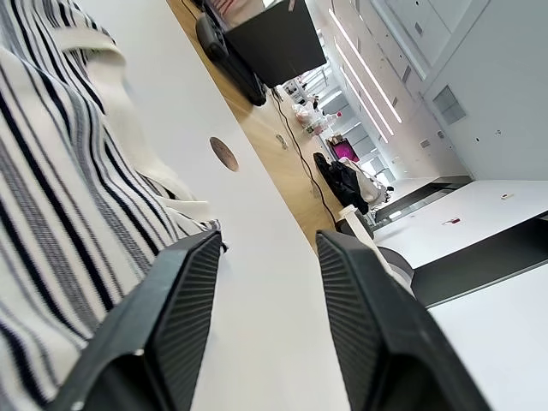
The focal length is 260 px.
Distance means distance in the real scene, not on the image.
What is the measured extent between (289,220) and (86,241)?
0.972 ft

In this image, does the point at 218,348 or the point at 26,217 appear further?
the point at 218,348

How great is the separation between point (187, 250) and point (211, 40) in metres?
0.535

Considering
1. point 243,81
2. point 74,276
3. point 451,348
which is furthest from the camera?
point 243,81

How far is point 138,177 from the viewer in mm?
164

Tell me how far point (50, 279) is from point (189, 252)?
0.071 metres

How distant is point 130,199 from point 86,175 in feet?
0.078

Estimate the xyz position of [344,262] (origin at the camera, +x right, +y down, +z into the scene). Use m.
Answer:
(0.020, 0.011, 0.072)

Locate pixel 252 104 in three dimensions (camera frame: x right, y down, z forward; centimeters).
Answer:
(-4.6, -28.0, 62.5)

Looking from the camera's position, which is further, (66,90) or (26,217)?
(66,90)

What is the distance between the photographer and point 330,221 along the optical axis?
2.251 feet

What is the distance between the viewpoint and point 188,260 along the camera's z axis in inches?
2.86

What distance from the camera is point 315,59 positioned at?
0.896m

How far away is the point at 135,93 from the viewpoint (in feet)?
0.748

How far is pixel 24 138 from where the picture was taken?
0.114 meters

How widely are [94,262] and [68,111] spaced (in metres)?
0.083

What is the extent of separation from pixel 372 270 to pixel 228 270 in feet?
0.512

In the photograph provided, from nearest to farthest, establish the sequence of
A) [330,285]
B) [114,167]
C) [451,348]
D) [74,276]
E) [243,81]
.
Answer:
1. [451,348]
2. [330,285]
3. [74,276]
4. [114,167]
5. [243,81]

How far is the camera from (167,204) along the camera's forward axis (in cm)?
17.0

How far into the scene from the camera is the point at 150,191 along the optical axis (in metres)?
0.165

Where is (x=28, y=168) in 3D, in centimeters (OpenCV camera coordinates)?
(-10.5, -2.3, 11.2)

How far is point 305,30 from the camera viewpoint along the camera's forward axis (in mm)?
764

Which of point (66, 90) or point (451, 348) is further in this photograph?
point (66, 90)
